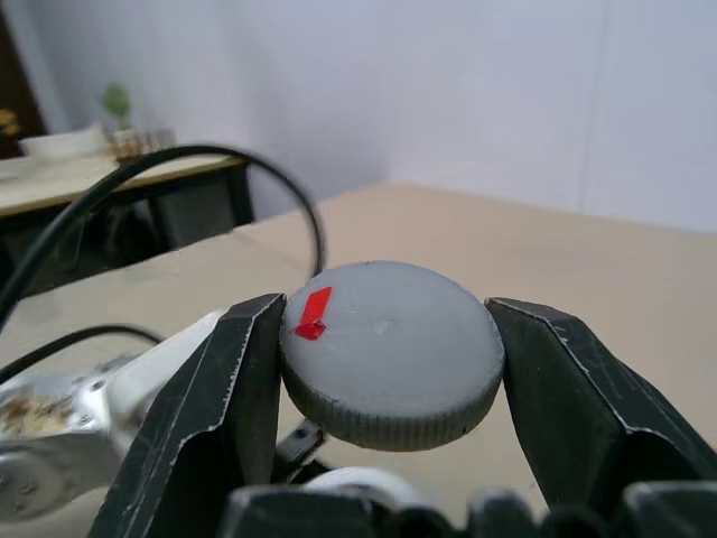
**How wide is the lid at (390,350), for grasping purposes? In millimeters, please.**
45 millimeters

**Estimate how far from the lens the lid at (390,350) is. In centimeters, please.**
8.8 centimeters

